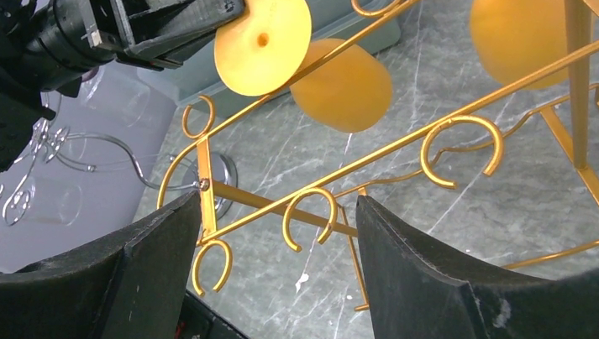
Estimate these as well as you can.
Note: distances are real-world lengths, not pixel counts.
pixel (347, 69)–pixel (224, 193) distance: 131 mm
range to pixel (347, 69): 276 mm
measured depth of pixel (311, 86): 274 mm
